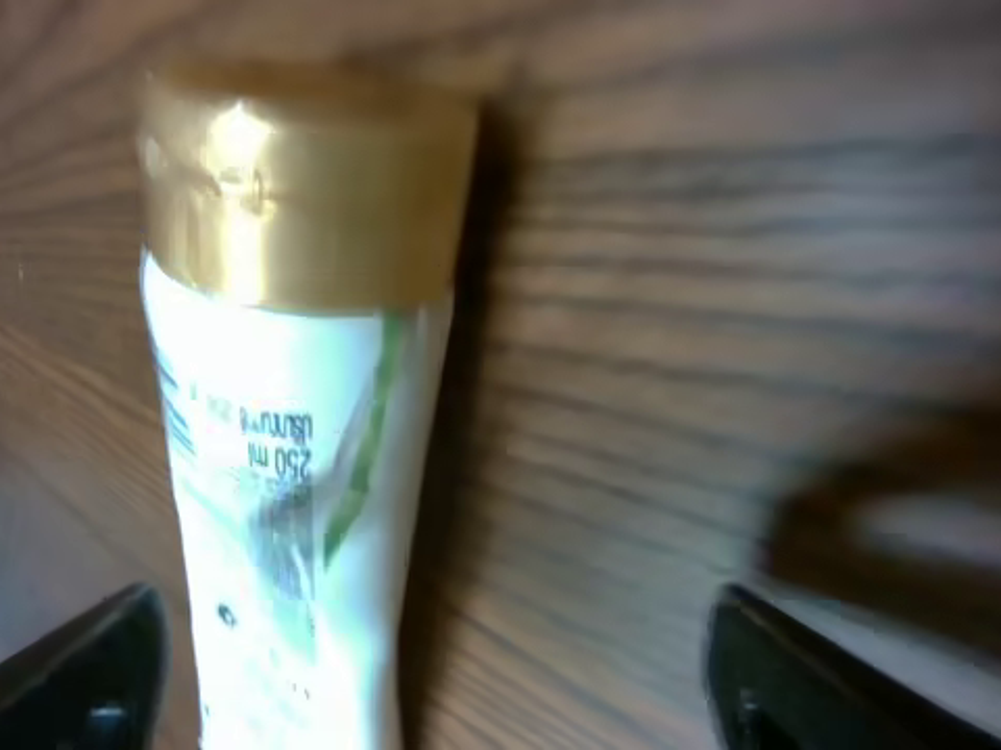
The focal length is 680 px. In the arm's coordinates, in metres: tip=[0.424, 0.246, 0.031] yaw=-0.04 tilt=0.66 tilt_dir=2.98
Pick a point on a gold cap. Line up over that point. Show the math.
Gold cap: pixel (307, 159)
Where the gripper would land: (561, 508)
Gap right in the image ~ -0.016 m
Gap up in the image ~ 0.061 m
Image right, in the arm's axes = (cos(yaw), sin(yaw)) = (cos(-0.04), sin(-0.04)) = (0.999, -0.040)
Image up, in the arm's axes = (-sin(yaw), cos(yaw)) = (0.040, 0.999)
Move = gap right * image right + gap up * image up = -0.016 * (0.999, -0.040) + 0.061 * (0.040, 0.999) = (-0.014, 0.062) m
Target = tip + move = (0.424, 0.246) + (-0.014, 0.062) = (0.410, 0.308) m
Length of the move = sqrt((-0.014)**2 + 0.062**2) = 0.064 m
Already lined up (within 0.02 m)? 0.064 >= 0.02, so no
